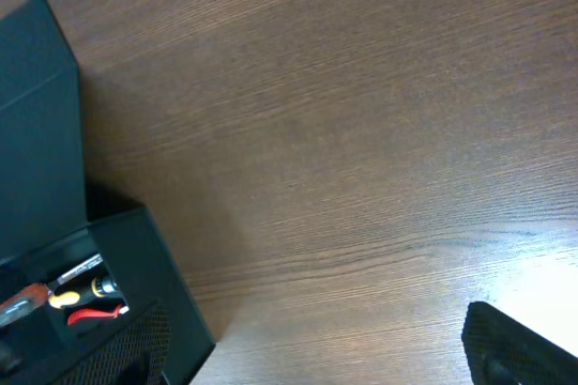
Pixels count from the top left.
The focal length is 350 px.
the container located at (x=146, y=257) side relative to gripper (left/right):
left
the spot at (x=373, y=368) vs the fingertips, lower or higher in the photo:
lower
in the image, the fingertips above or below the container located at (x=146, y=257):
below
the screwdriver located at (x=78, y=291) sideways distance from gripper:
left by 0.274m
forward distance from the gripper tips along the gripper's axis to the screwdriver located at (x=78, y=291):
0.238m
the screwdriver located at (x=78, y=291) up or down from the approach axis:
down
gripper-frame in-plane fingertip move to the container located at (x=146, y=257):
left by 0.177m, then down by 0.139m
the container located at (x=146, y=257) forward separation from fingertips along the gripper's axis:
0.224m
